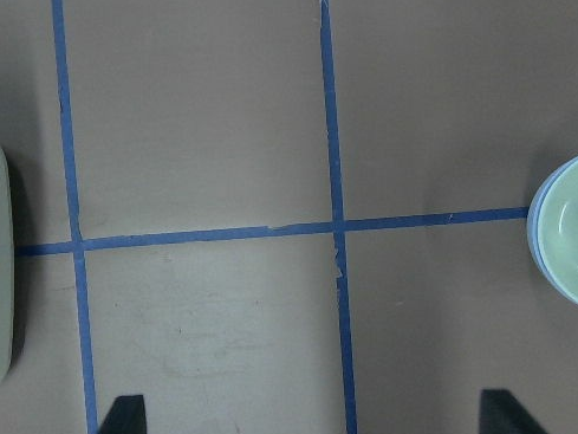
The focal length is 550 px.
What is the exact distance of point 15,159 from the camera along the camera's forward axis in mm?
496

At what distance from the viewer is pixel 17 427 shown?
1.675 ft

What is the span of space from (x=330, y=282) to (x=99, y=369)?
230 mm

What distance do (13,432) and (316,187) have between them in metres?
0.367

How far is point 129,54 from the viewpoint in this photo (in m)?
0.492

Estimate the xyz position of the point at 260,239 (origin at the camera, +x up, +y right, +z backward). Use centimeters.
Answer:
(-2.1, -2.6, -50.2)

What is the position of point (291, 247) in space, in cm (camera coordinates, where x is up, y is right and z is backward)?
(-2.8, 0.2, -50.2)

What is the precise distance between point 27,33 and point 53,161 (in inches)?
4.69

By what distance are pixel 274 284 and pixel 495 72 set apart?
275mm

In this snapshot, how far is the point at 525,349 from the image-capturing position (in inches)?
20.07

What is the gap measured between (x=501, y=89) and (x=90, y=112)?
0.372m

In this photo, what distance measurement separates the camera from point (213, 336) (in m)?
0.507

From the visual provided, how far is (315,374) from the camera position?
509 mm

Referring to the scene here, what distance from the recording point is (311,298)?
1.658 feet

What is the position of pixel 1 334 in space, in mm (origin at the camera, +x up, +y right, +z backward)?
(-102, -250, -468)

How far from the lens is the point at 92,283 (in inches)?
19.81

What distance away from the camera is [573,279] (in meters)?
0.482

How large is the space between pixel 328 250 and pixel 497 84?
0.693ft
